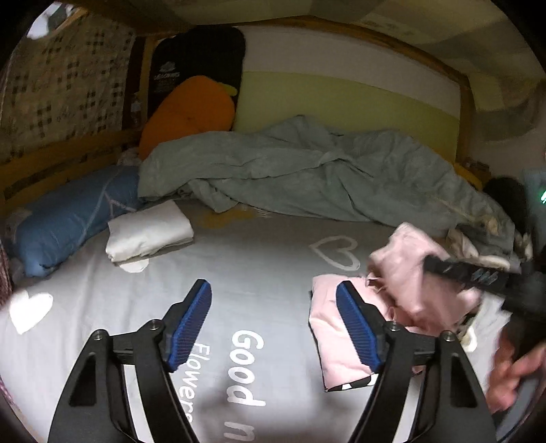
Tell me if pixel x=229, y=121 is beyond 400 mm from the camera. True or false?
true
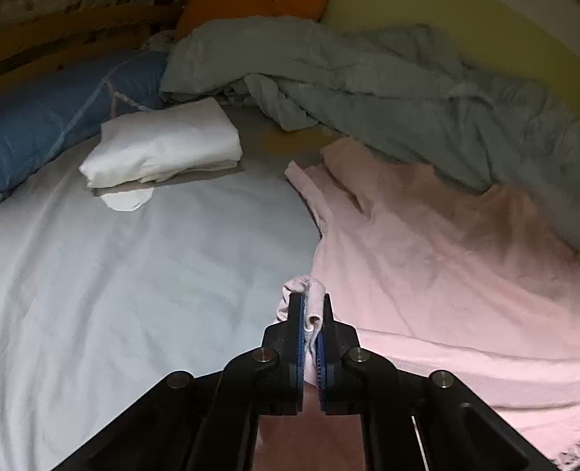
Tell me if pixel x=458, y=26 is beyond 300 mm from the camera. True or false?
true
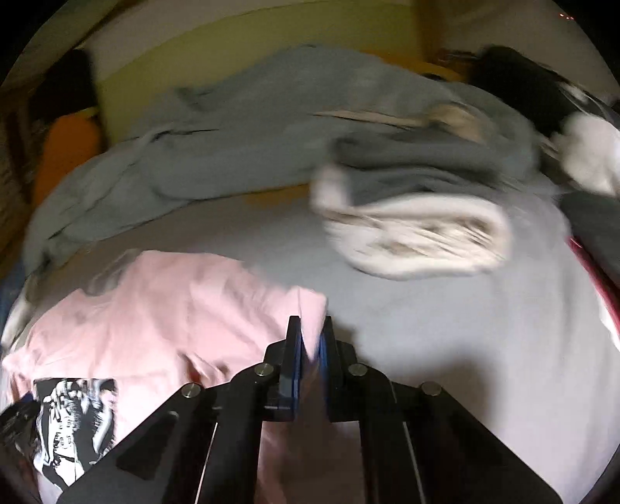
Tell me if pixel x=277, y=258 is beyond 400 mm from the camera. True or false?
false
